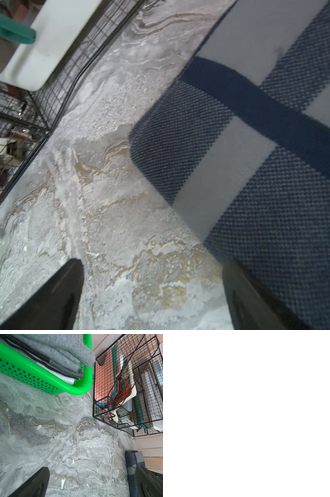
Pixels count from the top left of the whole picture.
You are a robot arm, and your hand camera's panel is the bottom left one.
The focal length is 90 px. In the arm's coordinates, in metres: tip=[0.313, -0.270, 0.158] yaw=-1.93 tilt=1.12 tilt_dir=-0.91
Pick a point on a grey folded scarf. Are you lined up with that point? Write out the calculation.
Grey folded scarf: pixel (63, 347)
Going straight down, the gripper lands at: (40, 464)
Gap right in the image ≈ -0.040 m (measured in the arm's xy plane; from this camera angle, the point appears right of the landing spot)
Gap up in the image ≈ 0.166 m
Image right, in the arm's axes = (cos(yaw), sin(yaw)) = (cos(-1.93), sin(-1.93)) = (-0.352, -0.936)
Image up, in the arm's axes = (-sin(yaw), cos(yaw)) = (0.936, -0.352)
Move = gap right · image right + gap up · image up = -0.040 · (-0.352, -0.936) + 0.166 · (0.936, -0.352) = (0.169, -0.021) m
Goal = tip + move = (0.313, -0.270) + (0.169, -0.021) = (0.482, -0.291) m
Length of the move = √(0.169² + (-0.021)²) = 0.170 m
Lined up (within 0.02 m)? 0.170 ≥ 0.02, so no
